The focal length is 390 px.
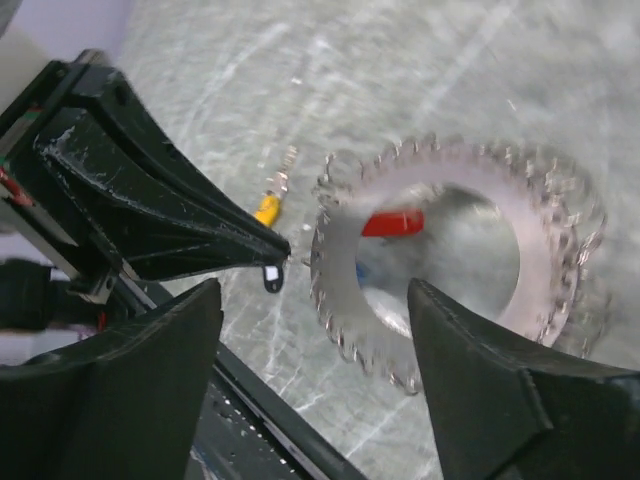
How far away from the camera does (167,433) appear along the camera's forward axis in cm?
10.0

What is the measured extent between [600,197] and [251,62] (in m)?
0.355

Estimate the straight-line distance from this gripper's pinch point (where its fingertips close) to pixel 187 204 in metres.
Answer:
0.077

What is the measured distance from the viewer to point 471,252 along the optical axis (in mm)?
234

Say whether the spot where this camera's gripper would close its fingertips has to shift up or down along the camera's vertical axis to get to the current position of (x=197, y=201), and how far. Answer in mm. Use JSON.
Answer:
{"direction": "up", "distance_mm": 36}

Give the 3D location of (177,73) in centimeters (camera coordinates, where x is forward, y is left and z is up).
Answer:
(53.2, 20.4, 22.4)

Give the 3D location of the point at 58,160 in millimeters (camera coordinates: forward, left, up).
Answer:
(139, 96, 28)

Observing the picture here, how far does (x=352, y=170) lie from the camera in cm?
30.4

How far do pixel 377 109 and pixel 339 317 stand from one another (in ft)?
0.539

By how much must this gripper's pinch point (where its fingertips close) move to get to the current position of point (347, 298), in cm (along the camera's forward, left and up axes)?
(7.6, -1.7, -1.6)

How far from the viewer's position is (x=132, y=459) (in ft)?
0.272

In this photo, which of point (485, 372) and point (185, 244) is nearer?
point (485, 372)

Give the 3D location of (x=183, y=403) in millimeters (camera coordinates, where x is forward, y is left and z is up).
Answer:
(110, 41, -47)

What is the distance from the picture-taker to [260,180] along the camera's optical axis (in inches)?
14.79

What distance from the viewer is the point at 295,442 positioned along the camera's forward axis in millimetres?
300

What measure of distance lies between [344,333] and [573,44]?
206mm

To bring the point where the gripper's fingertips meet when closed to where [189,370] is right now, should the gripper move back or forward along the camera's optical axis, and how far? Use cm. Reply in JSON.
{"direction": "back", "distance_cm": 3.5}

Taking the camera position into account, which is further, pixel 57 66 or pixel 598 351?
pixel 598 351

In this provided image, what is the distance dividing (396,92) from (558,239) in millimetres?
157

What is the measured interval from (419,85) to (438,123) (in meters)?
0.036

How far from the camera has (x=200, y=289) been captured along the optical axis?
0.128 metres

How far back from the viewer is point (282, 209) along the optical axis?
0.348 metres

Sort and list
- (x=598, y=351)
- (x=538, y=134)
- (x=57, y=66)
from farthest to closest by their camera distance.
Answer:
(x=538, y=134) → (x=598, y=351) → (x=57, y=66)

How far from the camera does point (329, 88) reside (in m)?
0.336

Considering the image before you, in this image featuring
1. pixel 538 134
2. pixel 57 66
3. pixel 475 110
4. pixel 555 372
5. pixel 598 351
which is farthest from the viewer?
pixel 475 110

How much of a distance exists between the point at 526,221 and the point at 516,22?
129 mm

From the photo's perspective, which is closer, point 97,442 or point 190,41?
point 97,442
